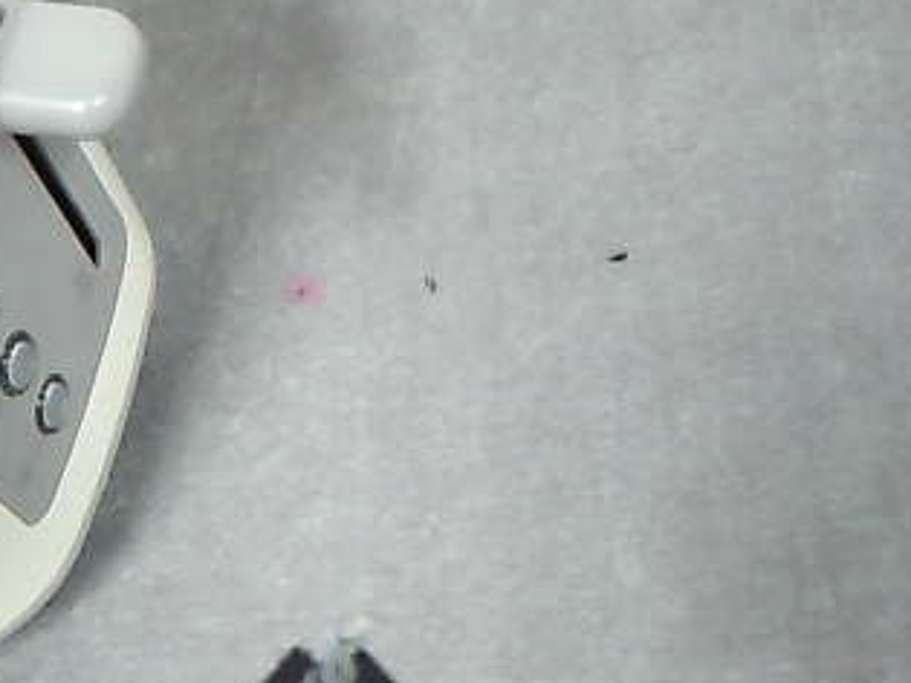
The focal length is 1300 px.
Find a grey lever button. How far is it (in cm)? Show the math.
Pixel: (62, 70)
Endpoints: (51, 135), (74, 4)
Apparent span = sqrt((74 - 51)^2 + (135 - 4)^2) = 133 px
Actual span: about 2.6 cm
Depth = focal length * actual span / apparent span = 1300 * 2.6 / 133 = 25.4 cm
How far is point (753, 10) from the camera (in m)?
0.385
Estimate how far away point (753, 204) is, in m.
0.361
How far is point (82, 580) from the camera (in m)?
0.347
